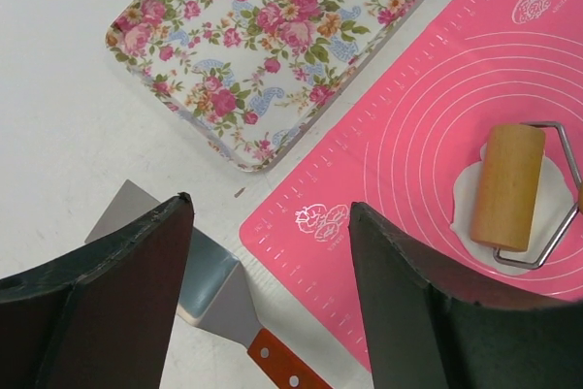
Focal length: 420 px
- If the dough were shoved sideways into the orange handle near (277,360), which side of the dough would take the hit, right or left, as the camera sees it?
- left
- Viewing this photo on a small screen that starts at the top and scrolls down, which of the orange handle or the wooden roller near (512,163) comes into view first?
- the wooden roller
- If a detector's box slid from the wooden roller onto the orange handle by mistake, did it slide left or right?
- left
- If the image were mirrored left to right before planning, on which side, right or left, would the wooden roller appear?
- left
